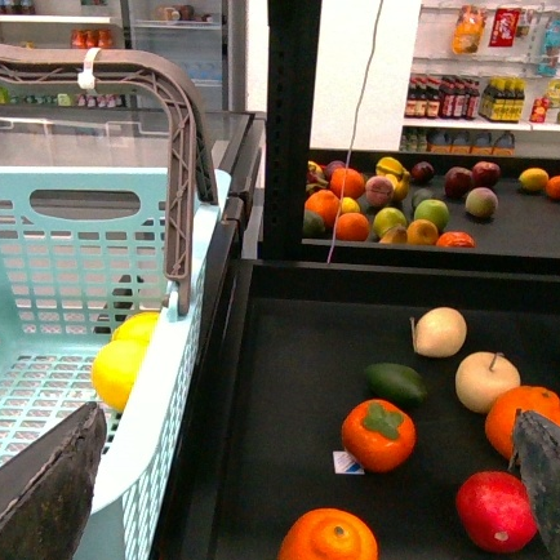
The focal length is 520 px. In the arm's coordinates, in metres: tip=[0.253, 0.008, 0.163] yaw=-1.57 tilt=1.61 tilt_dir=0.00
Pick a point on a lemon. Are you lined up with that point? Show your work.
Lemon: at (119, 372)
Where the gripper would land if lowered vertically: below the image
Offset right in the image ≈ -0.122 m
Offset up in the image ≈ 0.281 m
Image right, in the arm's axes = (cos(yaw), sin(yaw)) = (cos(-1.57), sin(-1.57)) = (0.001, -1.000)
Image up, in the arm's axes = (-sin(yaw), cos(yaw)) = (1.000, 0.001)
Move = offset right · image right + offset up · image up = -0.122 · (0.001, -1.000) + 0.281 · (1.000, 0.001) = (0.281, 0.122) m
Goal = tip + move = (0.253, 0.008) + (0.281, 0.122) = (0.534, 0.130) m
Length of the move = √(0.281² + 0.122²) = 0.306 m
Lined up (within 0.02 m)? 0.306 ≥ 0.02, so no
